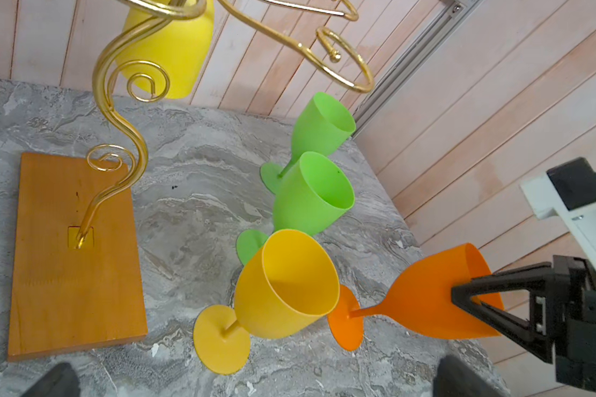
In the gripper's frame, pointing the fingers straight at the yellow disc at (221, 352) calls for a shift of 4 cm left and 27 cm down.
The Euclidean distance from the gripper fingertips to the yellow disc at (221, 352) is 35 cm.
